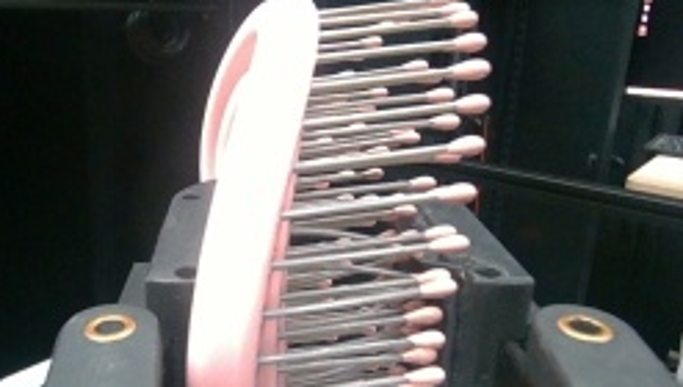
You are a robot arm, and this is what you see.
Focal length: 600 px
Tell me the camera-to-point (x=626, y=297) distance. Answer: 1.75 m
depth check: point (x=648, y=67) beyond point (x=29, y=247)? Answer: yep
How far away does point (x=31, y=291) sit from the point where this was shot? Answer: 1.24 m
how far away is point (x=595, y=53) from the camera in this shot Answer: 1.52 m
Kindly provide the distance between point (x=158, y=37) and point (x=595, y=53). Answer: 1.03 m
